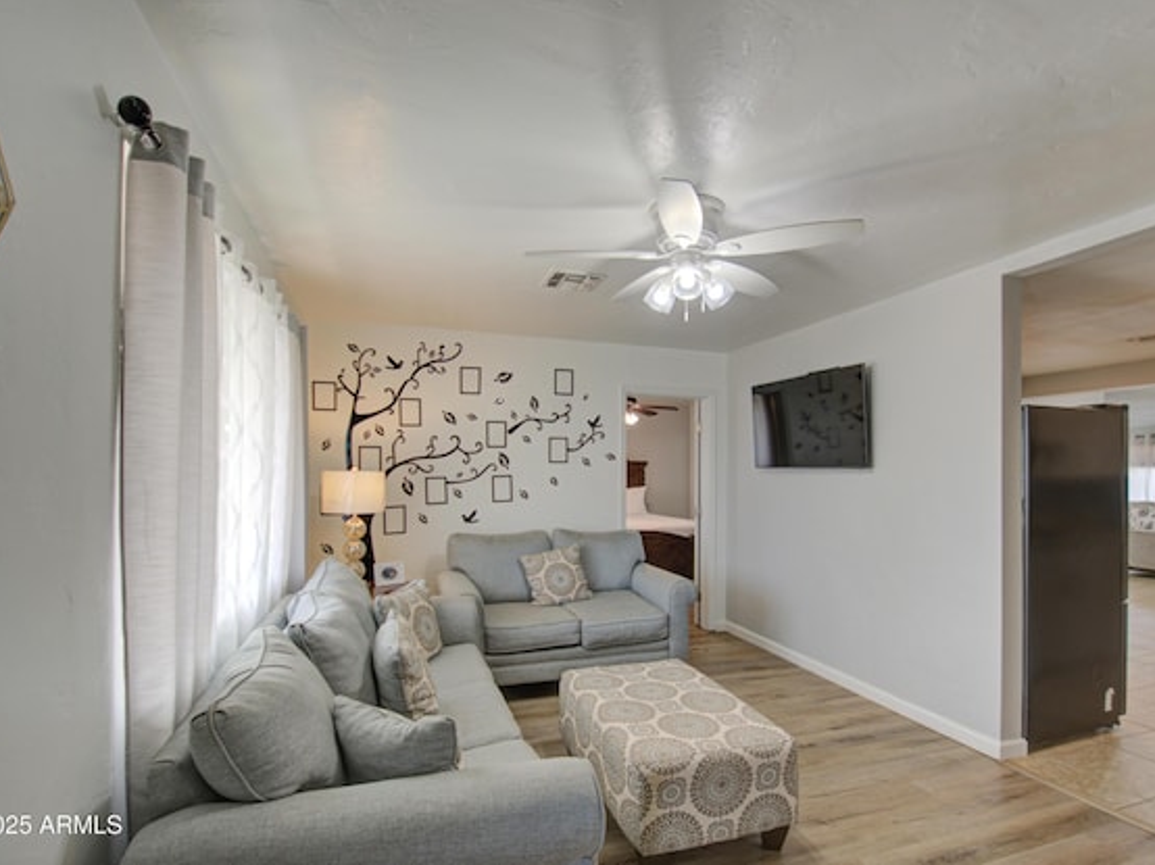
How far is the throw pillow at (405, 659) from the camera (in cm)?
215.4
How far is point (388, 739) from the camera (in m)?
1.55
